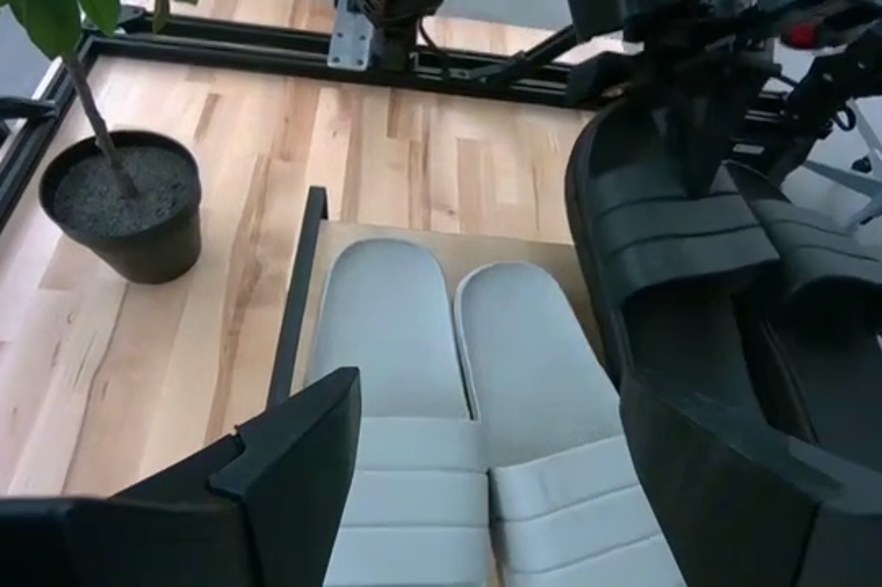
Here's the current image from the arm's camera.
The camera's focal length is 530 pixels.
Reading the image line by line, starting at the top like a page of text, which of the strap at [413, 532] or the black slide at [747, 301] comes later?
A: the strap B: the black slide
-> A
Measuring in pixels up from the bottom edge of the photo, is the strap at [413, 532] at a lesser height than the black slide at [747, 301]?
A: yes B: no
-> A
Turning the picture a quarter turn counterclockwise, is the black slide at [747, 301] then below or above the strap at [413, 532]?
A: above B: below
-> A
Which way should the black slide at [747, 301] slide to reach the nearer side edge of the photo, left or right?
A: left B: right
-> B
